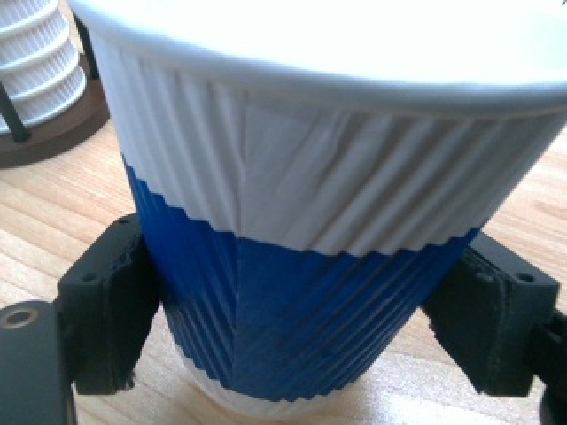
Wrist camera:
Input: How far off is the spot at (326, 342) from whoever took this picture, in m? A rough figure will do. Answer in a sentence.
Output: The spot at (326, 342) has a depth from the camera of 0.07 m.
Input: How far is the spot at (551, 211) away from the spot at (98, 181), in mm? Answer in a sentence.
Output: The Euclidean distance from the spot at (551, 211) to the spot at (98, 181) measures 218 mm.
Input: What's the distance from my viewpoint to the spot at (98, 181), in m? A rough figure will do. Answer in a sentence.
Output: The depth of the spot at (98, 181) is 0.18 m.
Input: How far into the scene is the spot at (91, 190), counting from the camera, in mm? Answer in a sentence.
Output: The estimated depth of the spot at (91, 190) from the camera is 180 mm.
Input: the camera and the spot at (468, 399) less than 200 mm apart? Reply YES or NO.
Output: YES.
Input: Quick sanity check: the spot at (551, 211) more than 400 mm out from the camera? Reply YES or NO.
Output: NO.
